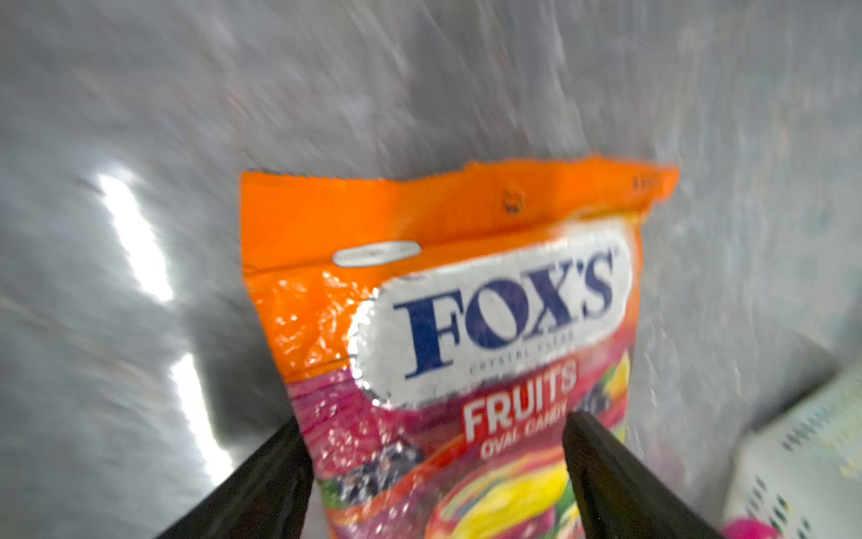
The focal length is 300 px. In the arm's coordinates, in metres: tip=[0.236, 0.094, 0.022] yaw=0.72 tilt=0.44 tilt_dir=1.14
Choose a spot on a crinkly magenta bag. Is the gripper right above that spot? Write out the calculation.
Crinkly magenta bag: at (444, 296)
Where the gripper would land: (435, 431)
Gap right in the image ≈ 0.001 m
Gap up in the image ≈ 0.045 m
Image right, in the arm's axes = (cos(yaw), sin(yaw)) = (cos(0.72), sin(0.72)) = (0.752, 0.659)
Image up, in the arm's axes = (-sin(yaw), cos(yaw)) = (-0.659, 0.752)
Move = gap right × image right + gap up × image up = 0.001 × (0.752, 0.659) + 0.045 × (-0.659, 0.752) = (-0.029, 0.034) m
Target = tip + move = (0.236, 0.094) + (-0.029, 0.034) = (0.207, 0.128) m
Distance to move = √((-0.029)² + 0.034²) = 0.045 m
Lined up (within 0.02 m)? 0.045 ≥ 0.02, so no
